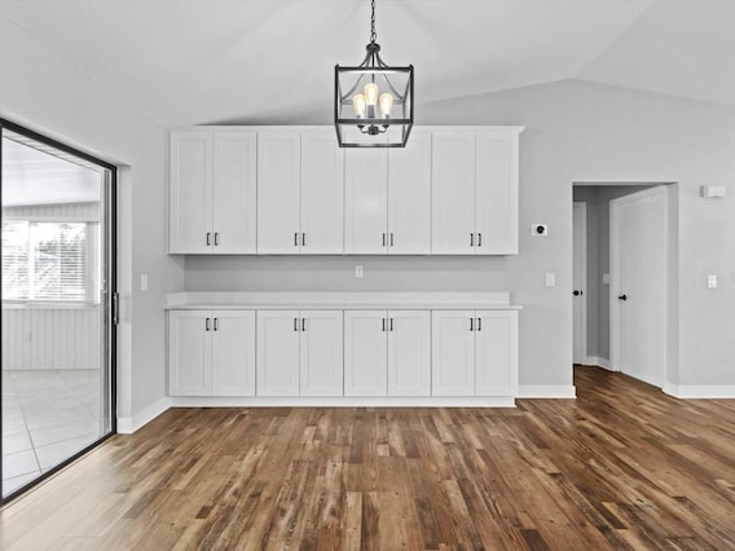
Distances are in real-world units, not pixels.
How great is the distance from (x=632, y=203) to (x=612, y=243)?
0.61 m

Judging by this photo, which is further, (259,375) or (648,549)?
(259,375)

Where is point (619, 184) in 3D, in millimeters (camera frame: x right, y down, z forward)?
(2647, -960, 5104)

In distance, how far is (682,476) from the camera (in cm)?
301

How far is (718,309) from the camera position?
4969 millimetres

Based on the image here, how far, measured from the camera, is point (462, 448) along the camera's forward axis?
3.48 m

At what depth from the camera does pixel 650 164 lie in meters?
5.02

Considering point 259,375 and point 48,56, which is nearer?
point 48,56

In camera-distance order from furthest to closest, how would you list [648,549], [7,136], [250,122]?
[250,122]
[7,136]
[648,549]

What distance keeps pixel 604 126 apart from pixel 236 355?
436 cm

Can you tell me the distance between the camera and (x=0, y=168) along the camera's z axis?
261 centimetres

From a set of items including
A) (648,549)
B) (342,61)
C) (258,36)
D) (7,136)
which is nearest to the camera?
(648,549)

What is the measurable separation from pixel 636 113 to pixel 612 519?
4.15 metres

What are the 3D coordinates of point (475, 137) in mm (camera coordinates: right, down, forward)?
(1039, -1326, 4662)

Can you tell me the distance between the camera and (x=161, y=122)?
438 centimetres

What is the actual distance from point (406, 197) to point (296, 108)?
1357 millimetres

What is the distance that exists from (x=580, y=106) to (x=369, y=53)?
3138mm

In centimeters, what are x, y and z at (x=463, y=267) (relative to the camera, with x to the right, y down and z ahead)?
(100, -9, 501)

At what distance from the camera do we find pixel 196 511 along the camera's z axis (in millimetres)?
2534

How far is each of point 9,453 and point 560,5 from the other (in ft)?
15.3

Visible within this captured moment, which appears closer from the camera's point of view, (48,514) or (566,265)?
(48,514)

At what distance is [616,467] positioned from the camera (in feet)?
10.3

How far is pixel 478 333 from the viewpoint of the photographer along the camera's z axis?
4.50m
